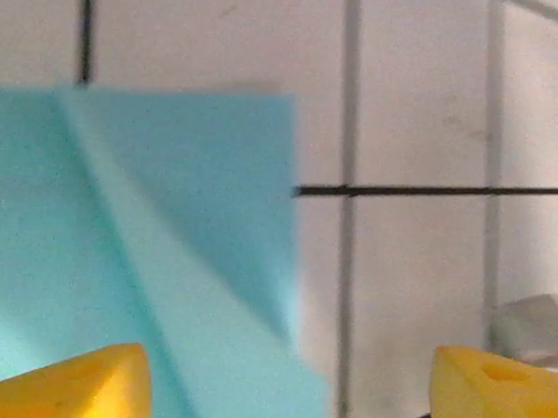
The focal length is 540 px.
1. How far to go forward till I'm level with the paper plane at pixel [121, 228] (mm)?
Approx. 60 millimetres.
2. Which direction and how far sideways to align the fingertips with the paper plane at pixel [121, 228] (mm)?
Best guess: 46 millimetres to the left.
